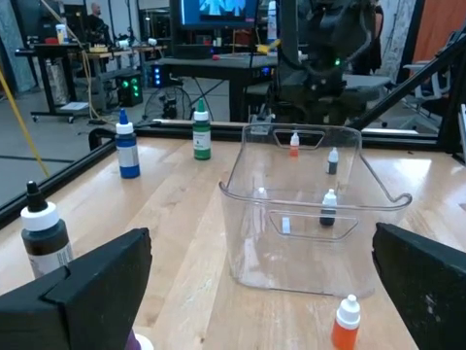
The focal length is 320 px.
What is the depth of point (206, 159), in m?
0.623
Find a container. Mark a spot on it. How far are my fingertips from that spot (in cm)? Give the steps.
Where the fingertips would meet: pixel (260, 233), depth ≈ 11.0 cm
Container: pixel (291, 254), depth ≈ 27.6 cm
Ahead = object depth - fingertip depth = 27.6 - 11.0 = 16.6 cm
Right of the fingertips ≈ 4.3 cm
Down from the fingertips ≈ 4.8 cm
Distance = √(ahead² + right² + down²) = √(16.6² + 4.3² + 4.8²) = 17.8 cm
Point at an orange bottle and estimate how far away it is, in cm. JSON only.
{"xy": [348, 314], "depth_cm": 23.3}
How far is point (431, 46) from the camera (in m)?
3.667
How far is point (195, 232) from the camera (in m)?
0.396
